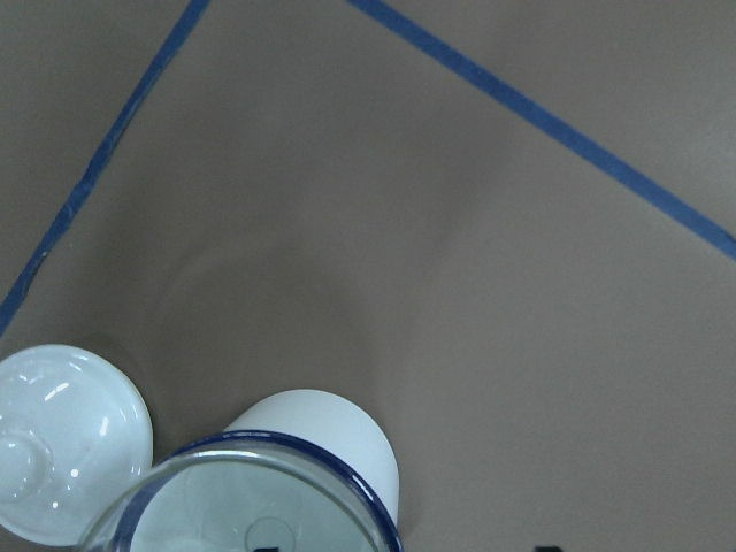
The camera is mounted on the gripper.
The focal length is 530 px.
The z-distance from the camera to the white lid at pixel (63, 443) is 10.8in.
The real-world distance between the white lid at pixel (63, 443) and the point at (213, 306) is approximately 4.0in.
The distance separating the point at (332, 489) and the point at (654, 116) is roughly 9.3in.
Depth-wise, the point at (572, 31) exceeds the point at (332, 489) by 3.7in.
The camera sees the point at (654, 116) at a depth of 10.5in.
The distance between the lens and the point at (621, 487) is 10.7in.
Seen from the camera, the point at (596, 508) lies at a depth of 10.8in.
